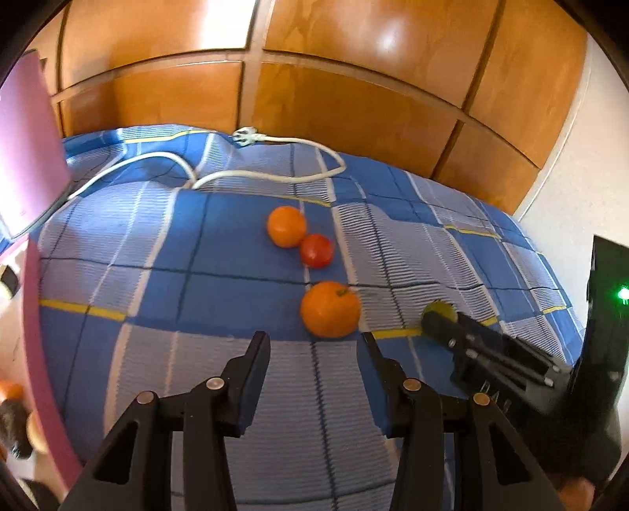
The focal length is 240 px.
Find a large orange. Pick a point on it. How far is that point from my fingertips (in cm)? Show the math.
Where the fingertips would meet: pixel (311, 337), depth ≈ 13.1 cm
Large orange: pixel (330, 309), depth ≈ 14.9 cm
Ahead = object depth − fingertip depth = 14.9 − 13.1 = 1.8 cm
Right of the fingertips ≈ 1.2 cm
Down from the fingertips ≈ -1.3 cm
Straight-line distance = √(ahead² + right² + down²) = √(1.8² + 1.2² + (-1.3)²) = 2.5 cm
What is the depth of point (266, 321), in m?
0.162
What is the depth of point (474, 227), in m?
0.334
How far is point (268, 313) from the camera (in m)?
0.167
